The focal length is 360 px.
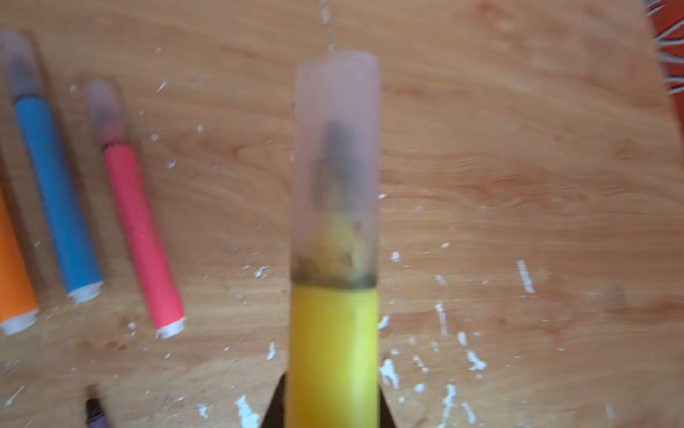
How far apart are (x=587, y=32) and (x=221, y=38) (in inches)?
18.75

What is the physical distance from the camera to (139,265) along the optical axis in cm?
18.1

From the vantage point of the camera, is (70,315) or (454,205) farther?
(454,205)

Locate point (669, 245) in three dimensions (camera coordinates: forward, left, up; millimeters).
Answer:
(459, -392, -34)

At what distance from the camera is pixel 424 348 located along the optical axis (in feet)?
0.880

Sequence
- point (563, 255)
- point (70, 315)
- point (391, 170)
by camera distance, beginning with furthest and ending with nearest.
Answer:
point (563, 255) → point (391, 170) → point (70, 315)

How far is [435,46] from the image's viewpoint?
331 mm

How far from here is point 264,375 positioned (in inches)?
8.34

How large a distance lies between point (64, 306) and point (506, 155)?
0.357m

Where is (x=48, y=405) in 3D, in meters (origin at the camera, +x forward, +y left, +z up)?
(0.164, 0.138, -0.083)

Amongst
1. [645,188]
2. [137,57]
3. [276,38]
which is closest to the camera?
[137,57]

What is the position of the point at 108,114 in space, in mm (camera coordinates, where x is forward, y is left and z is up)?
(188, 131, 53)

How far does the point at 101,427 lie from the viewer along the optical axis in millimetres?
166

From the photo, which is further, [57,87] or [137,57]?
[137,57]

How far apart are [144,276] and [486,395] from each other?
256 millimetres

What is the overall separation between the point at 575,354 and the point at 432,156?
0.213 metres

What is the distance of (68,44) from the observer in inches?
7.43

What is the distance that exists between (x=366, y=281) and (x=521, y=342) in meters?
0.308

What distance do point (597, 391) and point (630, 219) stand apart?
0.632ft

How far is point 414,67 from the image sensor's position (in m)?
0.313

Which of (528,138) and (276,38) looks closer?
(276,38)

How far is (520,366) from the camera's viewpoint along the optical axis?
1.014ft

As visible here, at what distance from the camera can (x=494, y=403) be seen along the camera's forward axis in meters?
0.290
